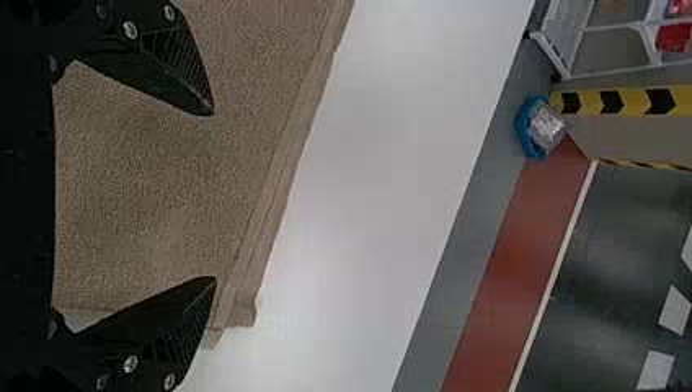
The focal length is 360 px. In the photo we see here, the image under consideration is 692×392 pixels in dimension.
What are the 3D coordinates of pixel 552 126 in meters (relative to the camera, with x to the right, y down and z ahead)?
(1.016, -0.343, 1.779)

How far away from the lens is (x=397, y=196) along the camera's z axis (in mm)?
312

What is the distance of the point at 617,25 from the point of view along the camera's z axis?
1.44 m

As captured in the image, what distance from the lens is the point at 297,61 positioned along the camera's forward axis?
0.739 feet

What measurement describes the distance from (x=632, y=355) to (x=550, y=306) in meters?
2.77

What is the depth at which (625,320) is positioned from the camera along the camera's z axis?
3763 mm

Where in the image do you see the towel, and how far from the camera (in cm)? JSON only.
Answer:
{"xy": [164, 178], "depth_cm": 19.0}

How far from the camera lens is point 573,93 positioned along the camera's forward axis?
1.86 metres

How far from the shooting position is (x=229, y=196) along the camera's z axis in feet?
0.70

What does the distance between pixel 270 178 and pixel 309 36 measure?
3.73 inches

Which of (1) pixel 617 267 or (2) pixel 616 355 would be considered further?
(2) pixel 616 355

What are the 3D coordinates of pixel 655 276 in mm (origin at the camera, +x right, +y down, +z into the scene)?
(3576, 968, 4131)

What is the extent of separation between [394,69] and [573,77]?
2027 millimetres

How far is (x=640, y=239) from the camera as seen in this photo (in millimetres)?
3509

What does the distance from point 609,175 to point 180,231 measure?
3.27 m

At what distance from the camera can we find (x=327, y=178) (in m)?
0.27

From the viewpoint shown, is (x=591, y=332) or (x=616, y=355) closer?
(x=591, y=332)

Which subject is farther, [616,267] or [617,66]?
[616,267]
